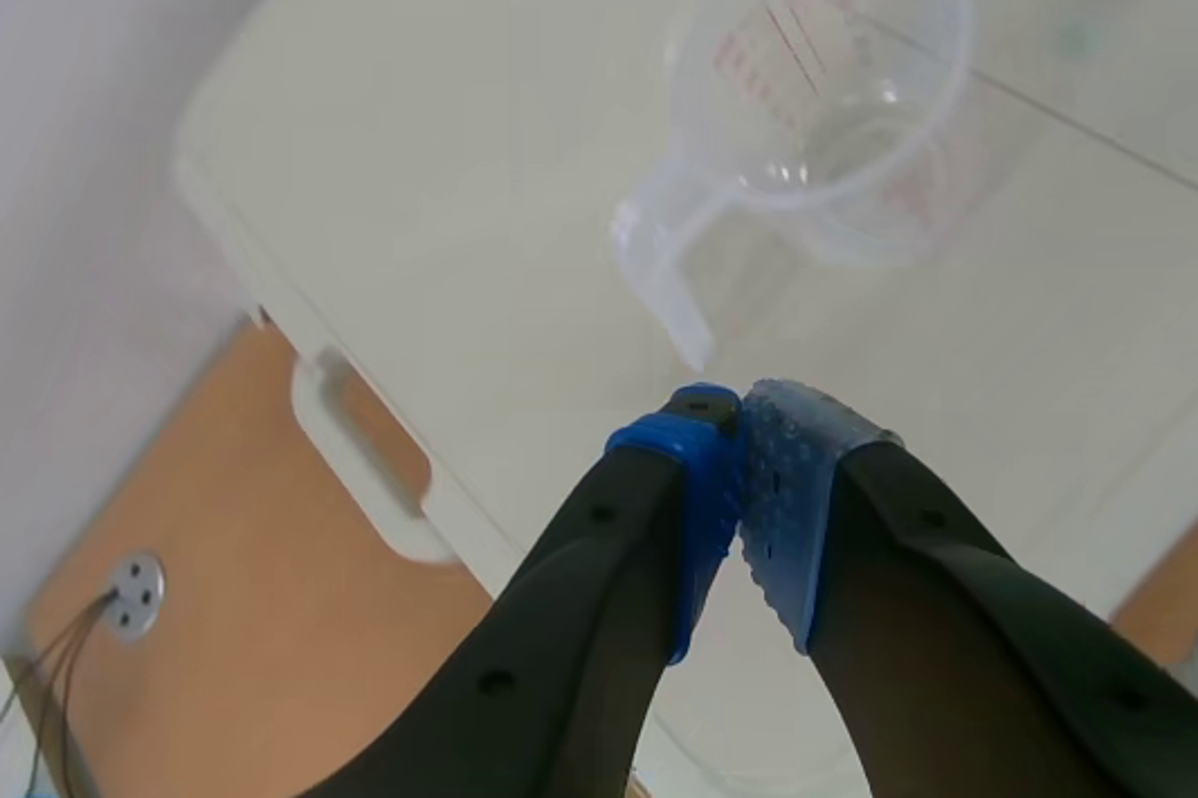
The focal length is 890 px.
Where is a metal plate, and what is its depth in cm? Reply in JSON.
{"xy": [138, 583], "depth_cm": 75.5}
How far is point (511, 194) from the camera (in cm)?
40.1
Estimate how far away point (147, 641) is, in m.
0.735
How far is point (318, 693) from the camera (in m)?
0.653
